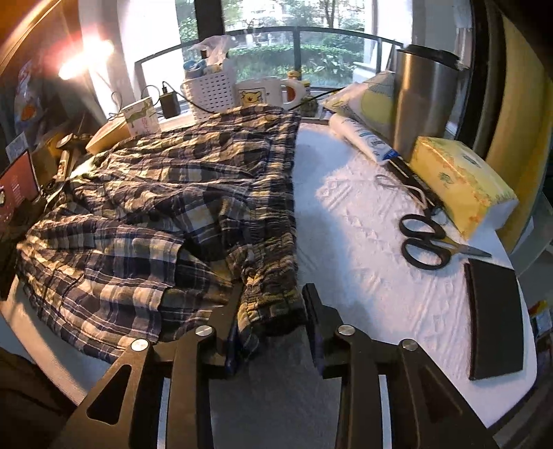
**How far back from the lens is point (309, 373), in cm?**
10.3 cm

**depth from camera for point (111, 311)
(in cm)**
11.2 cm

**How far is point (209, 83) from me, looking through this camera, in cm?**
31.8 cm

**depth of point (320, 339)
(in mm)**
75 mm

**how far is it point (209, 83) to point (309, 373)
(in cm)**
45.5 cm

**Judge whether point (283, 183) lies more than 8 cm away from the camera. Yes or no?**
Yes

